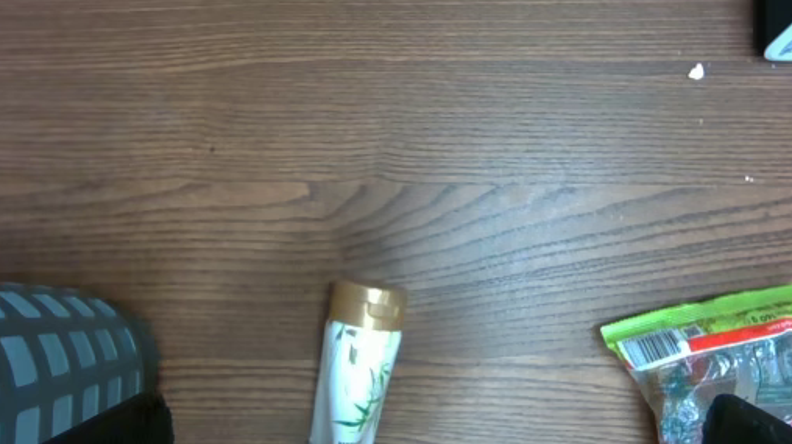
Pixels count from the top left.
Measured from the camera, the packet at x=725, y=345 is 32.9 centimetres away.
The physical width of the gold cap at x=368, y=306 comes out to 2.6 centimetres.
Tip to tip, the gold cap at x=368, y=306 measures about 4.6 centimetres.
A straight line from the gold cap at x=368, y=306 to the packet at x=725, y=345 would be 23.4 centimetres long.
